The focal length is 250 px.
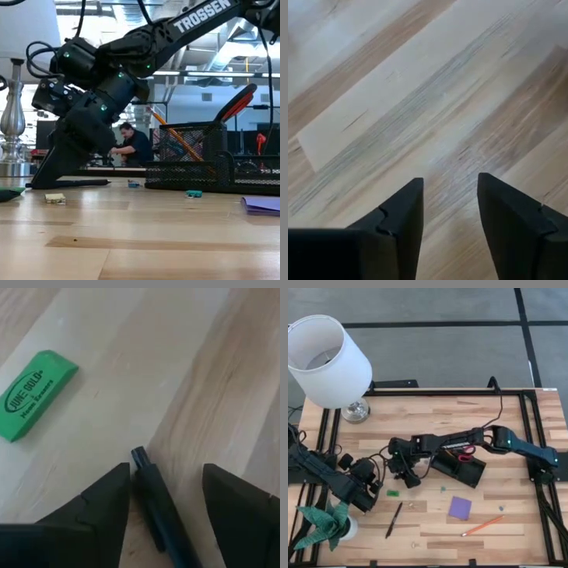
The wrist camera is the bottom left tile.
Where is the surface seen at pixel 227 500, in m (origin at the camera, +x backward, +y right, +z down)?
(-0.074, 0.026, 0.022)

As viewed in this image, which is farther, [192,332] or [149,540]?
[192,332]

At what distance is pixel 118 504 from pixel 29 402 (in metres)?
0.052

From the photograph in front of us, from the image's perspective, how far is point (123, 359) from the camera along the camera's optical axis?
0.101 metres

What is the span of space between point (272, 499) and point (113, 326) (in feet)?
0.285

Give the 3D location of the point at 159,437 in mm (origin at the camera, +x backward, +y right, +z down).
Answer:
(-90, 7, 3)

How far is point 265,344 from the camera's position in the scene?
10.0 cm

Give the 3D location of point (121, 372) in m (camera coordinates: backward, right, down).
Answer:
(-0.099, -0.007, -0.022)

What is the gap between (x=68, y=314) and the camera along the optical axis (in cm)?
10.9

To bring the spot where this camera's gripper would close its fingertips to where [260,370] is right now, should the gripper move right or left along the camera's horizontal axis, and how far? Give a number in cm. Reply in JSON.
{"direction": "right", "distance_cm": 3.5}

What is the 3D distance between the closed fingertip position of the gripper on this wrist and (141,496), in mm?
27

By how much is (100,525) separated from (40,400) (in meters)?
0.056

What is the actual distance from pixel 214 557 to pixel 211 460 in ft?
0.103

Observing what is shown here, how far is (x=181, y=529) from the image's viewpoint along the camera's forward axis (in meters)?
0.080

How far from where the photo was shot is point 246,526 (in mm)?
66

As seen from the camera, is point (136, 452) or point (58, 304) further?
point (58, 304)

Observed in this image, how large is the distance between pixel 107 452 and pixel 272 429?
60mm

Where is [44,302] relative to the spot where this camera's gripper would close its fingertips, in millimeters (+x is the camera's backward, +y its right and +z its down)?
(-2, -54, -74)

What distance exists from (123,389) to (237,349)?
0.157 feet

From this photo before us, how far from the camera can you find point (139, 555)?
8.1 centimetres

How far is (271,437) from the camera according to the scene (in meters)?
0.090

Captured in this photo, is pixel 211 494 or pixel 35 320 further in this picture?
pixel 35 320

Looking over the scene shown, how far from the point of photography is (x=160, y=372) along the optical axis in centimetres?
9.8

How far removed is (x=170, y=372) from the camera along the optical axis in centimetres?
9.8

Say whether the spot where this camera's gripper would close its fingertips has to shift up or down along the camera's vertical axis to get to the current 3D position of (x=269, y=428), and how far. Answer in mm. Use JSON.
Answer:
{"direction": "up", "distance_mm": 19}
